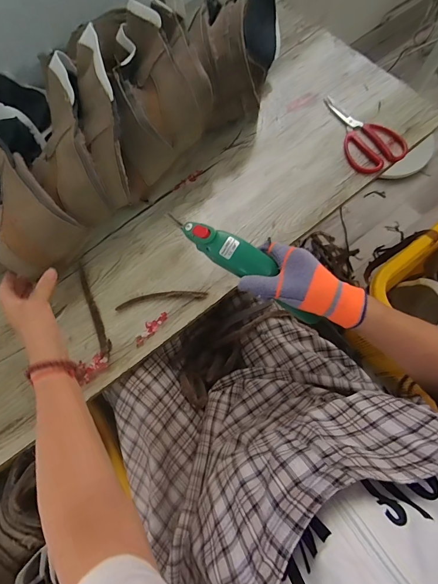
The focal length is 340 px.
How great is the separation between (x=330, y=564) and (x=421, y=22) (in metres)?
1.868

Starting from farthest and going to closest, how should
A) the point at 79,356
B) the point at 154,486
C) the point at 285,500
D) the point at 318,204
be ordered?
the point at 318,204 > the point at 79,356 > the point at 154,486 > the point at 285,500

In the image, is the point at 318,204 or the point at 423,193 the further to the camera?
the point at 423,193

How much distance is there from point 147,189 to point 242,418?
0.396 m

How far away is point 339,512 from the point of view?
0.236 metres

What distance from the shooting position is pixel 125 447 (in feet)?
1.640

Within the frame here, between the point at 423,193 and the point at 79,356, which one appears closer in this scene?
the point at 79,356

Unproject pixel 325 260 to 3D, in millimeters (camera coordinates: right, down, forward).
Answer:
(347, -104, 1131)

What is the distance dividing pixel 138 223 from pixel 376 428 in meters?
0.469

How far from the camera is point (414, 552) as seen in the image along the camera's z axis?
0.206 meters

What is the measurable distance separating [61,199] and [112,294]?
164 millimetres

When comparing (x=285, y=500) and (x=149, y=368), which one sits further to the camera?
(x=149, y=368)

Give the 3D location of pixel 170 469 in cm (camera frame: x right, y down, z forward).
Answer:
(-7.0, 25.1, 47.3)

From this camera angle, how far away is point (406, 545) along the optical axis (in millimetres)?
211

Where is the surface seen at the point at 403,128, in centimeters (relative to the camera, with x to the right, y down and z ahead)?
(35.7, -32.0, 67.7)

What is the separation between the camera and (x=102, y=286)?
545mm

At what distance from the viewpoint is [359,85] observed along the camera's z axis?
712 mm

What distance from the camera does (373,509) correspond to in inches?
9.19

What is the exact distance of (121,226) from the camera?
0.588 metres

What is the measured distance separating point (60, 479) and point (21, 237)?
1.002ft

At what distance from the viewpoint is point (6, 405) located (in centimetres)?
47.3

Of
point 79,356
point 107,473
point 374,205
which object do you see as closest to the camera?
point 107,473

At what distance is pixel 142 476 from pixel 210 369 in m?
0.198
